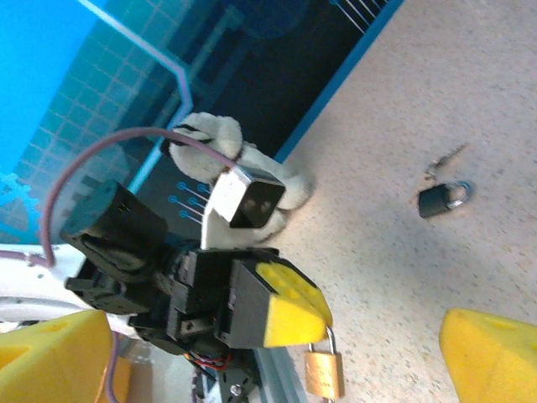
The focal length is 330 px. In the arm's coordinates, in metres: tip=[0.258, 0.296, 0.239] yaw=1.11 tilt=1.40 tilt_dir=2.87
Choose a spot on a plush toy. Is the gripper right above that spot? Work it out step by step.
Plush toy: pixel (214, 134)
Going straight down, the gripper lands: below the picture
Gap right in the picture ≈ -0.169 m
Gap up in the picture ≈ 0.390 m
Picture right, in the arm's axes = (cos(yaw), sin(yaw)) = (cos(1.11), sin(1.11)) = (0.445, 0.896)
Picture up, in the arm's axes = (-sin(yaw), cos(yaw)) = (-0.896, 0.445)
Move = gap right × picture right + gap up × picture up = -0.169 × (0.445, 0.896) + 0.390 × (-0.896, 0.445) = (-0.425, 0.022) m
Target = tip + move = (0.258, 0.296) + (-0.425, 0.022) = (-0.167, 0.318) m
Length of the move = √((-0.425)² + 0.022²) = 0.426 m
Lined up (within 0.02 m)? 0.426 ≥ 0.02, so no
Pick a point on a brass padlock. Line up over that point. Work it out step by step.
Brass padlock: pixel (323, 369)
Going straight down, the gripper lands: below the picture
Gap right in the picture ≈ -0.067 m
Gap up in the picture ≈ 0.037 m
Picture right, in the arm's axes = (cos(yaw), sin(yaw)) = (cos(1.11), sin(1.11)) = (0.445, 0.896)
Picture up, in the arm's axes = (-sin(yaw), cos(yaw)) = (-0.896, 0.445)
Move = gap right × picture right + gap up × picture up = -0.067 × (0.445, 0.896) + 0.037 × (-0.896, 0.445) = (-0.063, -0.044) m
Target = tip + move = (0.258, 0.296) + (-0.063, -0.044) = (0.195, 0.252) m
Length of the move = √((-0.063)² + (-0.044)²) = 0.077 m
Lined up to begin with (within 0.02 m)? 0.077 ≥ 0.02, so no
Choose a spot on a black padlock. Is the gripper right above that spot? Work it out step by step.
Black padlock: pixel (440, 200)
Going straight down, the gripper lands: below the picture
Gap right in the picture ≈ 0.021 m
Gap up in the picture ≈ 0.200 m
Picture right, in the arm's axes = (cos(yaw), sin(yaw)) = (cos(1.11), sin(1.11)) = (0.445, 0.896)
Picture up, in the arm's axes = (-sin(yaw), cos(yaw)) = (-0.896, 0.445)
Move = gap right × picture right + gap up × picture up = 0.021 × (0.445, 0.896) + 0.200 × (-0.896, 0.445) = (-0.170, 0.108) m
Target = tip + move = (0.258, 0.296) + (-0.170, 0.108) = (0.088, 0.404) m
Length of the move = √((-0.170)² + 0.108²) = 0.201 m
Lined up (within 0.02 m)? 0.201 ≥ 0.02, so no
